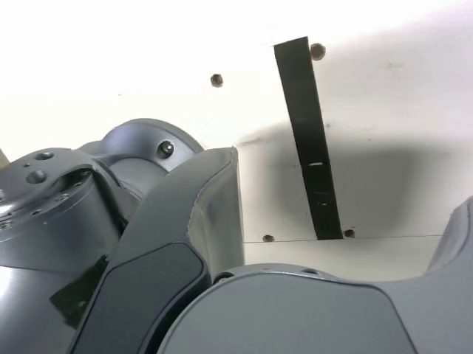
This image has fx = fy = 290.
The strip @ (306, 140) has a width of 2.0 centimetres.
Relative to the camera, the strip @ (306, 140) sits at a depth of 19.3 centimetres.
